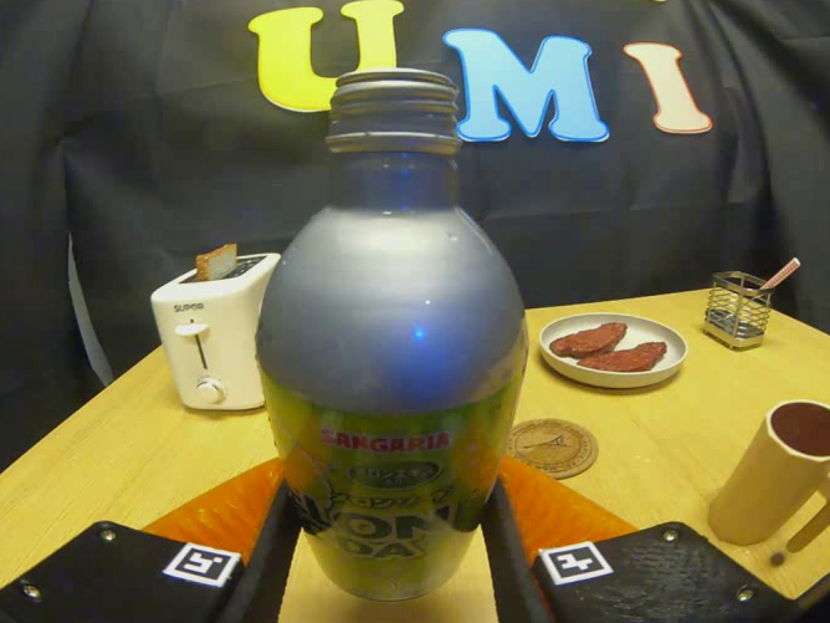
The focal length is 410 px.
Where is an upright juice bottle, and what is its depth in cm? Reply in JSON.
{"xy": [390, 355], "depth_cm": 7.3}
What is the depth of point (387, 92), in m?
0.073
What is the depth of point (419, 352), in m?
0.073
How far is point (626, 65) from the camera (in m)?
0.678
